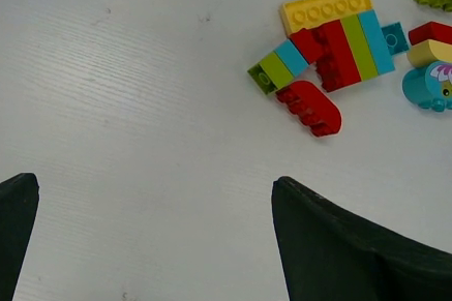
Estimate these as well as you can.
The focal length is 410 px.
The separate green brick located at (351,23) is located 32 centimeters from the end effector's fingertips.
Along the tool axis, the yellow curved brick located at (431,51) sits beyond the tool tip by 23 centimeters.
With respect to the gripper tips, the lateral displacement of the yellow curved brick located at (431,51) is 26 centimeters to the right.
